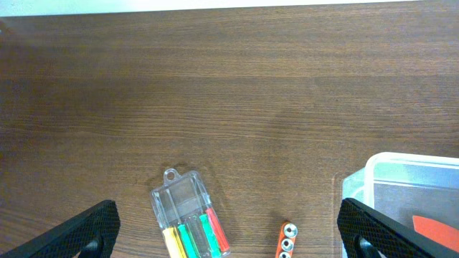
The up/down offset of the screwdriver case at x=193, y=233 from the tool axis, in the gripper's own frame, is 179 mm down.
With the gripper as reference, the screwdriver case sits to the left.
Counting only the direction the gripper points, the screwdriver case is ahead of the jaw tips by 138 mm.
